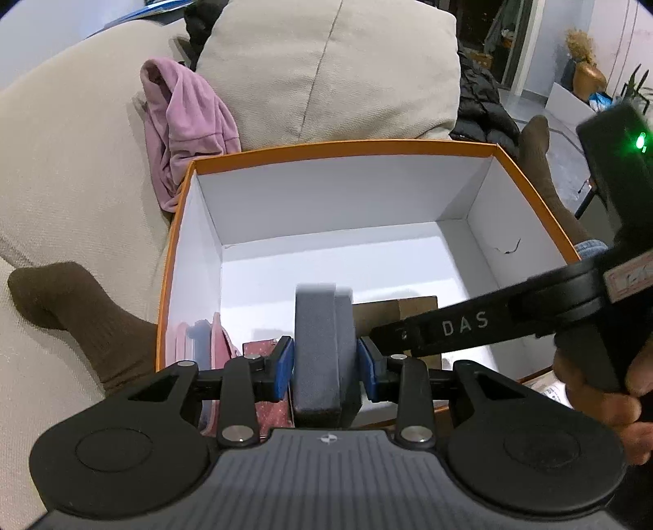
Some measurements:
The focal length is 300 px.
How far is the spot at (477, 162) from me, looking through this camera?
10.7 in.
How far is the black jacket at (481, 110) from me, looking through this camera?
18.7 in.
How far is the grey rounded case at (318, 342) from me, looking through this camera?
4.9 in.
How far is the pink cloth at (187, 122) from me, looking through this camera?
12.0 in.
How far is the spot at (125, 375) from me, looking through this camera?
7.4 in.
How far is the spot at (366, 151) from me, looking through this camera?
9.7 in.
